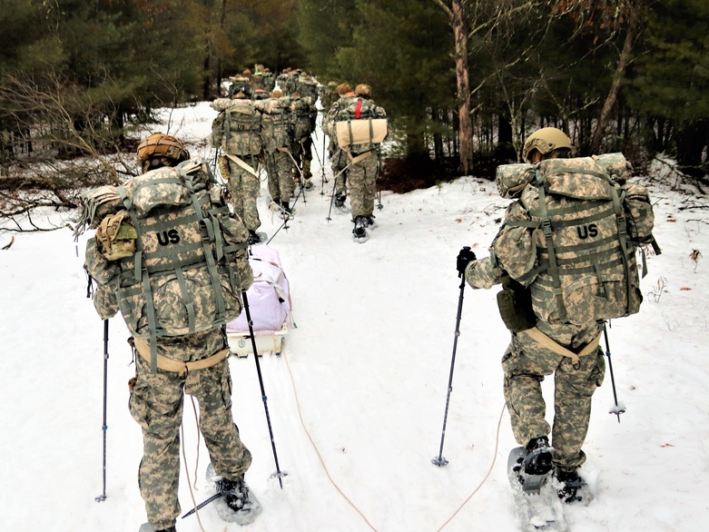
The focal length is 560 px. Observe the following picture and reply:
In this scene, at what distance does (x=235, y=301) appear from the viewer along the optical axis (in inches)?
130

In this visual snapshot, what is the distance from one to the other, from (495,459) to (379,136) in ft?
18.6

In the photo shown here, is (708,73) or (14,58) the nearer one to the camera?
(708,73)

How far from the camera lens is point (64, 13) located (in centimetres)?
1405

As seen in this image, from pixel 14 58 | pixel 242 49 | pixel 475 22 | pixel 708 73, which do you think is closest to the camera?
pixel 708 73

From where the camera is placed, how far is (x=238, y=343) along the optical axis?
5.63 m

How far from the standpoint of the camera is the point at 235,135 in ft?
28.1

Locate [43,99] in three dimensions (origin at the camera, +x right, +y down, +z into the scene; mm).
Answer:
(-6537, -3498, 11293)

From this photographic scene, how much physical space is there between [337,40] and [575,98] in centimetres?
1142

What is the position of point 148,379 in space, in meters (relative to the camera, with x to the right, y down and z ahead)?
(-1.20, 0.65, 3.20)

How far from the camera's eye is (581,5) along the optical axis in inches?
350

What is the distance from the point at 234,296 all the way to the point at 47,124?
1134cm

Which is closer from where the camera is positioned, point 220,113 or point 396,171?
point 220,113

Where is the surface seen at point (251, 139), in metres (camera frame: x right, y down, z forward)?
(-1.60, -1.97, 8.59)

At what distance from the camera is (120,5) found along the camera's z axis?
17465 millimetres

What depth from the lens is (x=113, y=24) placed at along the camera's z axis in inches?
611

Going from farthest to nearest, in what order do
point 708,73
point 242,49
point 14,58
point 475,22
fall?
point 242,49 → point 14,58 → point 475,22 → point 708,73

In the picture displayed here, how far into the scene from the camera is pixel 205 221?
316 cm

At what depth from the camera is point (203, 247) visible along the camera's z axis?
124 inches

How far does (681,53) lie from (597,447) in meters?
6.24

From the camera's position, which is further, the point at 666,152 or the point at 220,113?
the point at 666,152

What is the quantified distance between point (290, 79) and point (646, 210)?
56.4 ft

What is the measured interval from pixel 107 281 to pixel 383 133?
6.35m
